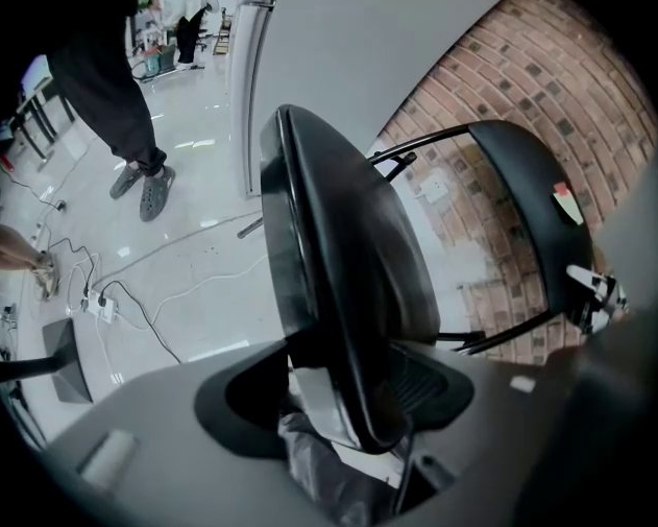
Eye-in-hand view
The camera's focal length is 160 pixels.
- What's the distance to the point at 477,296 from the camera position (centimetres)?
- around 41.7 cm
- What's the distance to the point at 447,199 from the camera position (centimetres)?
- around 43.7 cm
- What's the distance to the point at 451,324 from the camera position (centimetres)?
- around 50.7 cm
